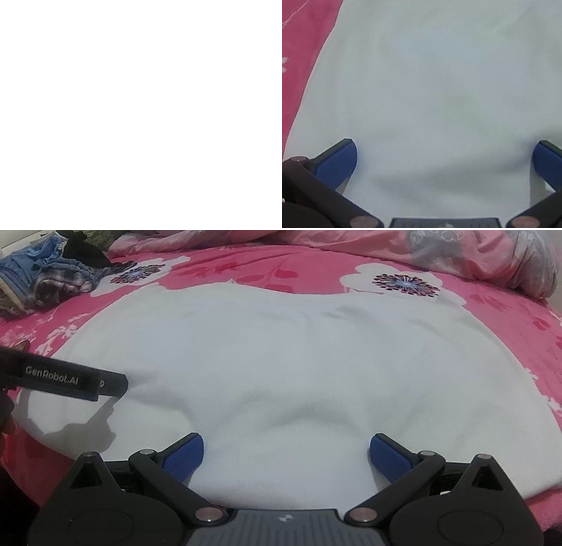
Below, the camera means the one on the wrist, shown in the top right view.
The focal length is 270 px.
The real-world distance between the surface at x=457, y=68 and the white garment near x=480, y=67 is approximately 16 mm.
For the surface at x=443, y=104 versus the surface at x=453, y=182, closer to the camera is the surface at x=453, y=182.
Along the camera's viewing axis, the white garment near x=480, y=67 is 181 mm out.
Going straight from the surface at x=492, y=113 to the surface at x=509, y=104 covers 13 mm.
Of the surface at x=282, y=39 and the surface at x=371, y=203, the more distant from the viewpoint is the surface at x=282, y=39.
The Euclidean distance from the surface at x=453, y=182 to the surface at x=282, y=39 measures 207 mm.
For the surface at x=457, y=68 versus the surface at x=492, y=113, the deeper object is the surface at x=457, y=68.
